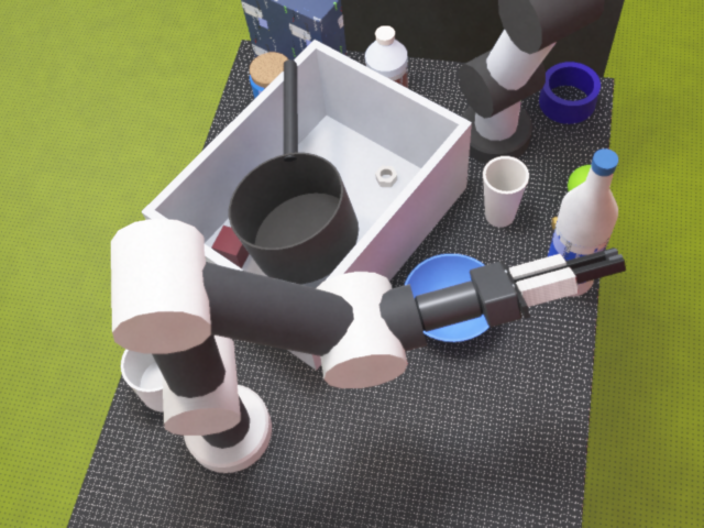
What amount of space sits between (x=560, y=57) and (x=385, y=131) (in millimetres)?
565

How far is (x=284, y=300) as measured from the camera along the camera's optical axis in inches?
33.76

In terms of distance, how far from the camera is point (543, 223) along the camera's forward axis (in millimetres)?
1341

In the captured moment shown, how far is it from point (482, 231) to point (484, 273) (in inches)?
16.04

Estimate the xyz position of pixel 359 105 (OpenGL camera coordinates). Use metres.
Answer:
(0.012, 0.263, -1.380)

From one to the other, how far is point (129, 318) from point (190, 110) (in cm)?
189.7

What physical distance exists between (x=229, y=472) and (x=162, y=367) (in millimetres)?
307

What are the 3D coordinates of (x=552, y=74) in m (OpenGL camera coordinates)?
(0.345, 0.326, -1.433)

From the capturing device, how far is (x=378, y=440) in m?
1.186

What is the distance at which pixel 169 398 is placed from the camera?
100.0cm

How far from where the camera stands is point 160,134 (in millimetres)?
2527

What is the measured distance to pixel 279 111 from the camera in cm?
134.4

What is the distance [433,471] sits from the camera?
45.63 inches

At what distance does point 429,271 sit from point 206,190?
1.199ft

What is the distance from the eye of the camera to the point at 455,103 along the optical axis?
1474 millimetres

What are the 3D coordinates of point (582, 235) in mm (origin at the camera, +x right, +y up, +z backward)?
(310, 38, -1122)

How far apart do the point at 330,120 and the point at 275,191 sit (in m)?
0.261

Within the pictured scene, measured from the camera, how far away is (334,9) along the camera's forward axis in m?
1.351
